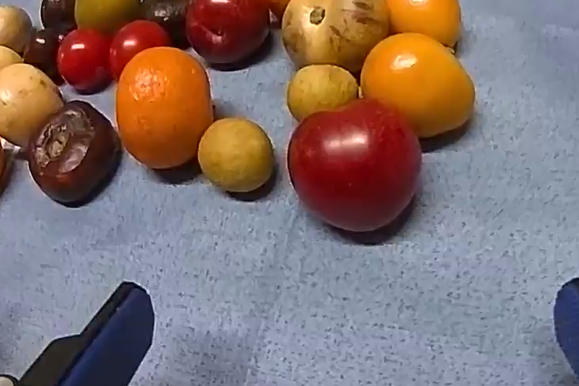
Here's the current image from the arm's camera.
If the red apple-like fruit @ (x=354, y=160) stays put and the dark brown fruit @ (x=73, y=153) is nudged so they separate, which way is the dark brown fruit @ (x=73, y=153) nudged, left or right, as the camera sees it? Left.
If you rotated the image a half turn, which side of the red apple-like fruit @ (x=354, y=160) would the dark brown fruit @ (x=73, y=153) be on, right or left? Right.
